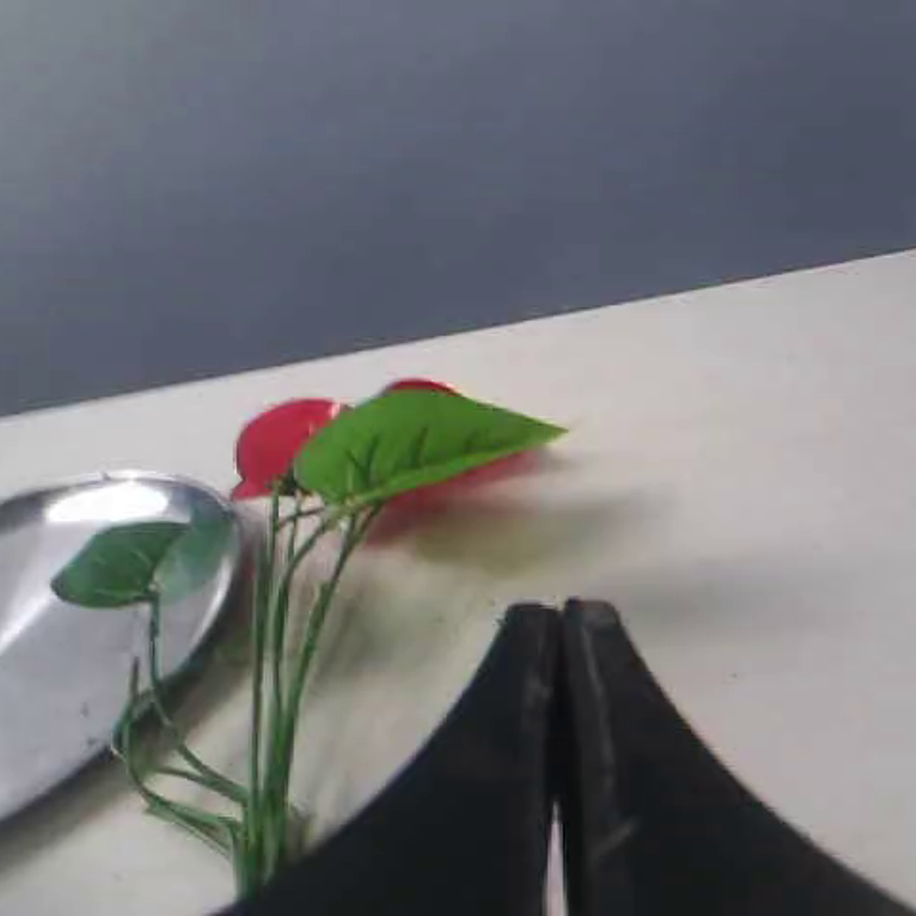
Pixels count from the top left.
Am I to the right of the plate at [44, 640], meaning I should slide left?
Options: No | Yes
Yes
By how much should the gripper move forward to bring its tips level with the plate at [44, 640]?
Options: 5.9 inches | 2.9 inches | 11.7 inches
11.7 inches
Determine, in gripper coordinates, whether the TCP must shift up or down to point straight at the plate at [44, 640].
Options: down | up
down
